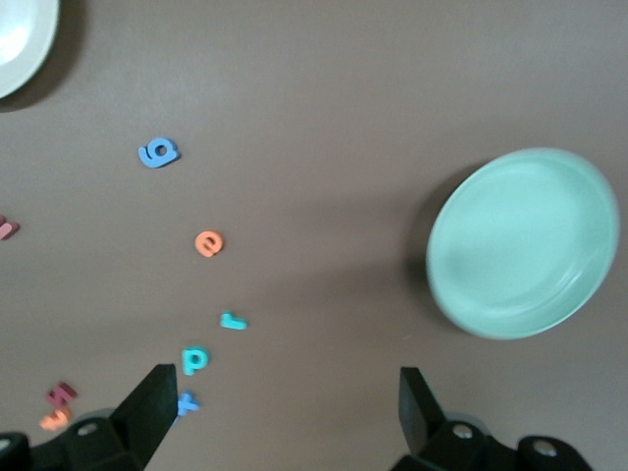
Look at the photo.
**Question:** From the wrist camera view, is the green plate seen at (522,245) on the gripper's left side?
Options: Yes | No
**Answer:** No

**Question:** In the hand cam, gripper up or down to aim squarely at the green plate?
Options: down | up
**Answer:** up

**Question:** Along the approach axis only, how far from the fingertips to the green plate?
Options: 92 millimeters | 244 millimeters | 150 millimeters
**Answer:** 244 millimeters

